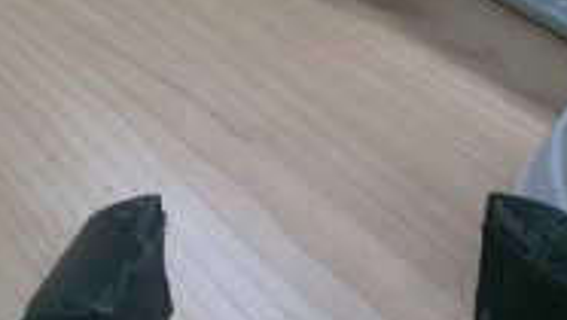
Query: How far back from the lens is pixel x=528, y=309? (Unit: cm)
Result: 8.5cm.
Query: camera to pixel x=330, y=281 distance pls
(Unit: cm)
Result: 20.0cm.
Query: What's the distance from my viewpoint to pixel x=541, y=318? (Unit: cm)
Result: 8.1cm.
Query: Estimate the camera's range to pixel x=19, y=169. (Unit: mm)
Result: 224mm.
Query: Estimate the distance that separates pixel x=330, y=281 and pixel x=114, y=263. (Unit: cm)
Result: 12.9cm.
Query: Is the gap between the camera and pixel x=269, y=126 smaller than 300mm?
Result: Yes.
